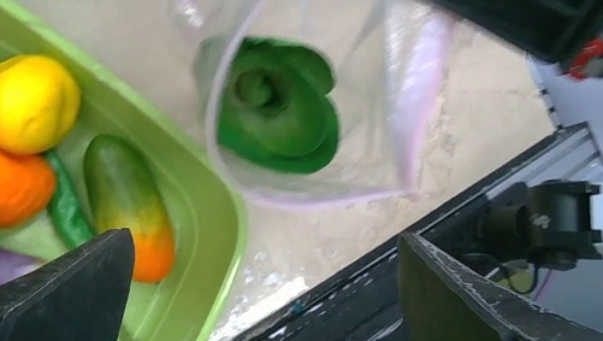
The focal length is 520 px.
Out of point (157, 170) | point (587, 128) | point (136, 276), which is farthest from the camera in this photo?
point (587, 128)

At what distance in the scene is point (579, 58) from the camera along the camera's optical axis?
219 millimetres

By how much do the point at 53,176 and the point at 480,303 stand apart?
351mm

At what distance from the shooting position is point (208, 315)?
38.5cm

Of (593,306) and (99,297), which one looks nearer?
(99,297)

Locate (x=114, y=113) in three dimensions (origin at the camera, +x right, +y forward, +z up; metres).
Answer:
(-0.147, 0.404, 0.045)

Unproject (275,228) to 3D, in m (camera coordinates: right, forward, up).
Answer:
(-0.027, 0.515, -0.056)

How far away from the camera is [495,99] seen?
0.719 metres

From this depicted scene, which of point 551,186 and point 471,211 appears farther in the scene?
point 471,211

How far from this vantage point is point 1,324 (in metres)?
0.080

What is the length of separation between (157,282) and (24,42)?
0.207 meters

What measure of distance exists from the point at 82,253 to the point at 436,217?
1.797 ft

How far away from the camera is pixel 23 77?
1.110 feet

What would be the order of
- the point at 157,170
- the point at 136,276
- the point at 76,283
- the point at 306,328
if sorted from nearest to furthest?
the point at 76,283 → the point at 136,276 → the point at 157,170 → the point at 306,328

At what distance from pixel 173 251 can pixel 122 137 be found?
10.2 centimetres

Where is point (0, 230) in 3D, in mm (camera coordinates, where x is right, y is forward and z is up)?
(-227, 386, -45)

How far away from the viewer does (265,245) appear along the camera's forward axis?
0.506 metres

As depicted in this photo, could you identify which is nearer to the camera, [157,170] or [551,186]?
[157,170]

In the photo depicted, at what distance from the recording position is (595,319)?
722mm

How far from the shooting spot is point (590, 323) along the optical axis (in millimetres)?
716

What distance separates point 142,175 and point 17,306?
12.73 inches

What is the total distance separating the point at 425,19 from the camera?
25.8 cm

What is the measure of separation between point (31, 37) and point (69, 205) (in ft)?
0.421
